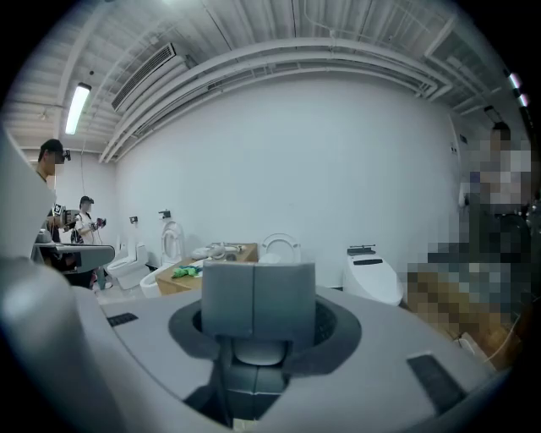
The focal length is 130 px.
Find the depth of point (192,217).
Close to 1.513 meters.
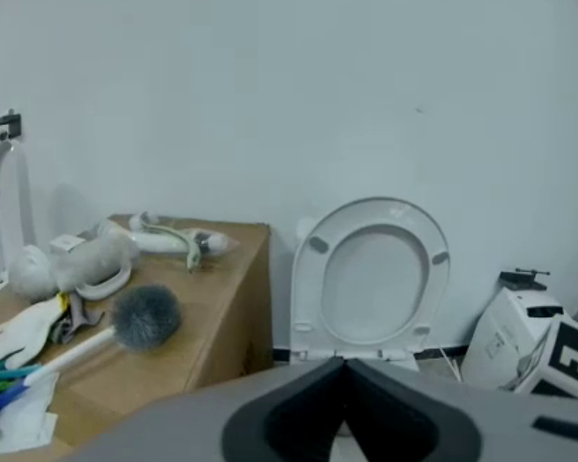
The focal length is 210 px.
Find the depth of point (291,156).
Close to 0.580 meters.
